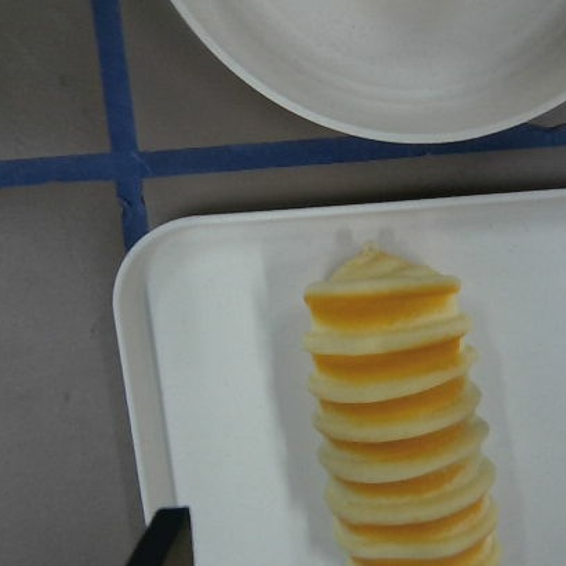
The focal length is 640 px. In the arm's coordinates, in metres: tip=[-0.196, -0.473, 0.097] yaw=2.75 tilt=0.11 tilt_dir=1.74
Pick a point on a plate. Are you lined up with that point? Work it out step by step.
Plate: pixel (398, 49)
Spot straight below the gripper: (357, 412)
Offset right in the picture ≈ 0.020 m
Offset up in the picture ≈ 0.130 m
Picture right, in the arm's axes = (cos(yaw), sin(yaw)) = (cos(2.75), sin(2.75)) = (-0.924, 0.382)
Picture up, in the arm's axes = (-sin(yaw), cos(yaw)) = (-0.382, -0.924)
Move = offset right * picture right + offset up * picture up = 0.020 * (-0.924, 0.382) + 0.130 * (-0.382, -0.924) = (-0.068, -0.112) m
New position = tip + move = (-0.196, -0.473) + (-0.068, -0.112) = (-0.264, -0.585) m
Length of the move = sqrt((-0.068)^2 + (-0.112)^2) = 0.131 m
Lined up (within 0.02 m)? 0.131 >= 0.02, so no
